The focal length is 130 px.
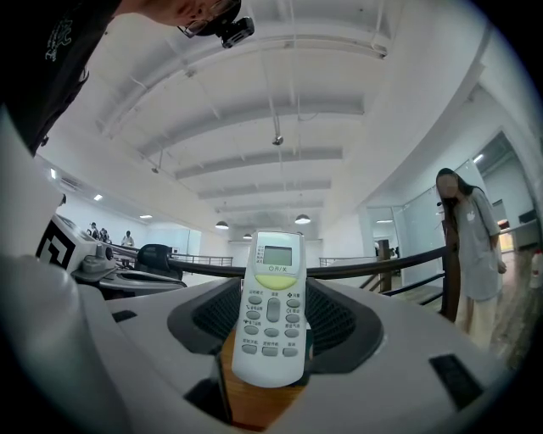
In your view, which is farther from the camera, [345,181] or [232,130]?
[345,181]

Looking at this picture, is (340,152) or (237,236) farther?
(237,236)

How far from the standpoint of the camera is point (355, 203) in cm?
278.9

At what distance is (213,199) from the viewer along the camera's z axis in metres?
5.583

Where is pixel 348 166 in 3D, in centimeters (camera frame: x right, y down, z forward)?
(203.7, -133.7, 302.3)

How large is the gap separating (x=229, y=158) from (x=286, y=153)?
1703 mm

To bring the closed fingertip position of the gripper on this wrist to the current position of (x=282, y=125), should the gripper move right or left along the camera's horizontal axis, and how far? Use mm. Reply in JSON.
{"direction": "right", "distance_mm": 239}

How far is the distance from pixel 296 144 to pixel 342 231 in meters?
3.300

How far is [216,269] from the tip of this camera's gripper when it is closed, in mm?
902

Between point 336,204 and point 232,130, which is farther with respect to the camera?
point 336,204

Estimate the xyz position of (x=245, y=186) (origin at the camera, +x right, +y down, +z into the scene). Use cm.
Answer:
(-106.5, -120.1, 508.3)

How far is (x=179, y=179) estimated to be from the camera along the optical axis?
4.090m

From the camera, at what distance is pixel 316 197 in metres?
5.499

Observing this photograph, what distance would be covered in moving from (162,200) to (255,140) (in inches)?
167.61

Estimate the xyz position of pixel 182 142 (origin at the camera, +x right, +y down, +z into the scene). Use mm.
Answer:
(-2163, -1794, 2511)

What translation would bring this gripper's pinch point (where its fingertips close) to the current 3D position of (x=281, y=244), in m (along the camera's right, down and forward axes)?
(0.016, -0.027, 0.011)

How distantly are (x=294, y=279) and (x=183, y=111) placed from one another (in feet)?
11.534

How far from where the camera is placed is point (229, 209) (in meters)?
6.217

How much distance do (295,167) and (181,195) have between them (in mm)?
4724

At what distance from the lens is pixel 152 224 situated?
5.789m

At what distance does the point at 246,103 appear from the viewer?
2032mm

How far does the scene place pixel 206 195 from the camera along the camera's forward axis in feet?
17.399

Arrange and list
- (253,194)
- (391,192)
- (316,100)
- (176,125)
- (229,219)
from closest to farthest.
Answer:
1. (316,100)
2. (176,125)
3. (391,192)
4. (253,194)
5. (229,219)

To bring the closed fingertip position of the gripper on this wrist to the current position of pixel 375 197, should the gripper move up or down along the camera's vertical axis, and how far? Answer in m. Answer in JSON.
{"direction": "up", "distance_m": 0.467}

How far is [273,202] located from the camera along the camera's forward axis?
592.9 centimetres

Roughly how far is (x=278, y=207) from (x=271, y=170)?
233.4cm

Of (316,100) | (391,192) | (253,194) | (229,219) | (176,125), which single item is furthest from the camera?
(229,219)
